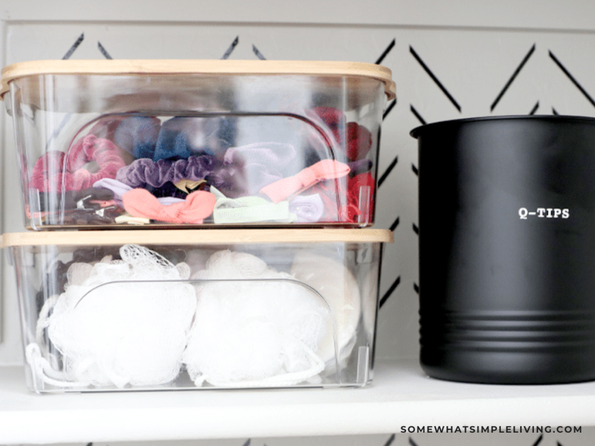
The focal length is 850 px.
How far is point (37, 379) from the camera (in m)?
0.64
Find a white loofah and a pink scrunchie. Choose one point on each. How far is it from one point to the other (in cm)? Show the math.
White loofah: pixel (123, 320), depth ≈ 63.7 cm
Pink scrunchie: pixel (73, 164), depth ≈ 64.8 cm
Difference across the image ≈ 12.5 cm
Depth difference = 64.8 − 63.7 = 1.1 cm
Distance = √(difference across the image² + depth difference²) = √(12.5² + 1.1²) = 12.5 cm
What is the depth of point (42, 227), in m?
0.65
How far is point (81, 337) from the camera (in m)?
0.64
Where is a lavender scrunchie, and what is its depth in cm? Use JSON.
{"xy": [168, 171], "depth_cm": 64.4}
